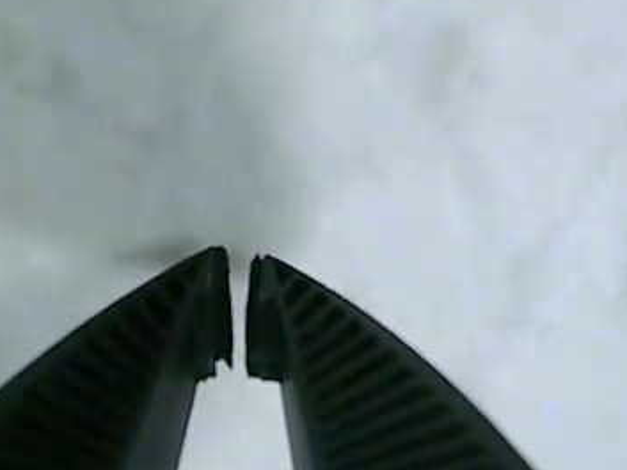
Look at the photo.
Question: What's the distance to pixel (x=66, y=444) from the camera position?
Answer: 88 mm

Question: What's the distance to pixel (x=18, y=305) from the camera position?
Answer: 124 mm

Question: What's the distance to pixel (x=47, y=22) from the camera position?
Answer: 106 mm

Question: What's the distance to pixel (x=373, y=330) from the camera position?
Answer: 106 mm

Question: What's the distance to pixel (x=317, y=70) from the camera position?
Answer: 112 mm

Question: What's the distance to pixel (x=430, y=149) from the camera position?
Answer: 120 mm

